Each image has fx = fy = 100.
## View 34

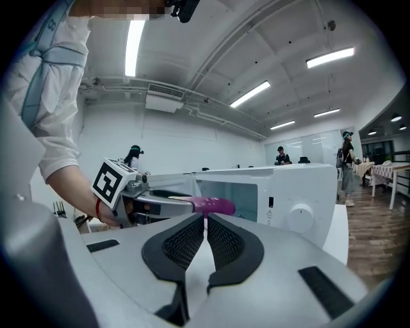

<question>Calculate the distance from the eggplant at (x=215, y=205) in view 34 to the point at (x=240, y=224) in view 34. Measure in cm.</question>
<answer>About 12 cm apart.</answer>
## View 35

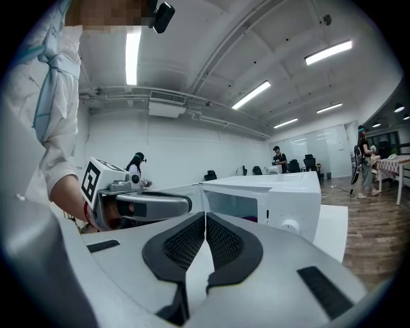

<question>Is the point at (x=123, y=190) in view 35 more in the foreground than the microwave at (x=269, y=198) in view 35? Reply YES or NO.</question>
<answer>YES.</answer>
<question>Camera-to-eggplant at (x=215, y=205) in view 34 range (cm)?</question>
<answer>Looks like 19 cm.</answer>
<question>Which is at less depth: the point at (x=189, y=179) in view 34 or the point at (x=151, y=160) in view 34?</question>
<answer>The point at (x=189, y=179) in view 34 is closer.</answer>
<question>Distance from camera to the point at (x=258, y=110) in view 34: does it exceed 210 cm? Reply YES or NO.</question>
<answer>YES.</answer>
